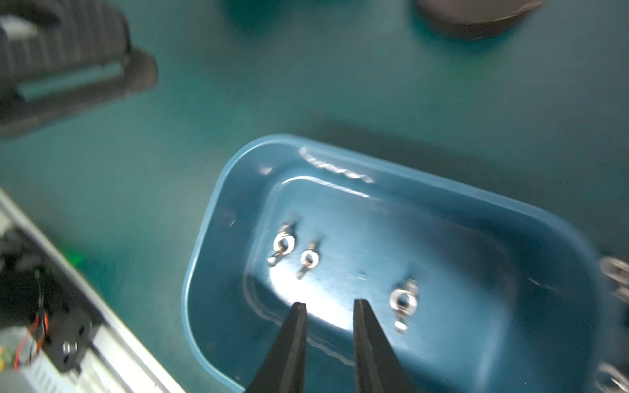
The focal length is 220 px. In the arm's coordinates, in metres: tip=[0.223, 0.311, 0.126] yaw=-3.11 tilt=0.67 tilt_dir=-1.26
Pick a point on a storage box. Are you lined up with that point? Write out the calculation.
Storage box: pixel (231, 203)
Going straight down, the gripper lands at: (325, 322)
Offset right in the image ≈ -0.093 m
Offset up in the image ≈ 0.060 m
Image right, in the arm's axes = (cos(yaw), sin(yaw)) = (cos(-3.11), sin(-3.11)) = (-1.000, -0.032)
Image up, in the arm's axes = (-sin(yaw), cos(yaw)) = (0.032, -1.000)
Move = offset right · image right + offset up · image up = -0.093 · (-1.000, -0.032) + 0.060 · (0.032, -1.000) = (0.095, -0.057) m
New position = tip + move = (0.223, 0.311) + (0.095, -0.057) = (0.318, 0.254) m
Distance to move = √(0.095² + (-0.057)²) = 0.111 m
Lined up (within 0.02 m)? 0.111 ≥ 0.02, so no
